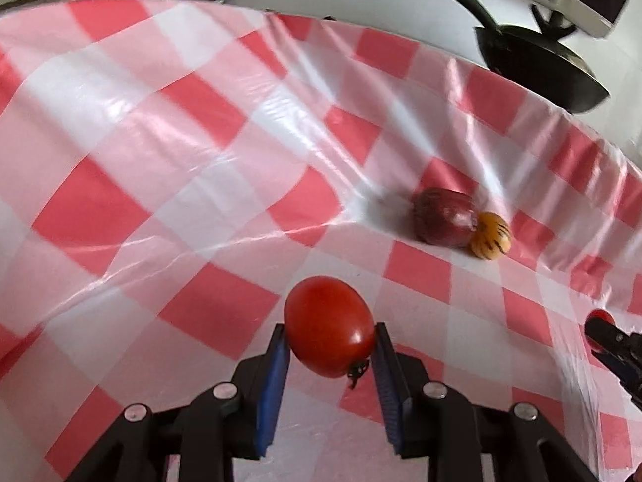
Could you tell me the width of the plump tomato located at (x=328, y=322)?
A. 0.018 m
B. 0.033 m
B.
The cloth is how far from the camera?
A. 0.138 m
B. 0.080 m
A.
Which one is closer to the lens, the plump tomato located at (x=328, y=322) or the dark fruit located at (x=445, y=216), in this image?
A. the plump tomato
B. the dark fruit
A.
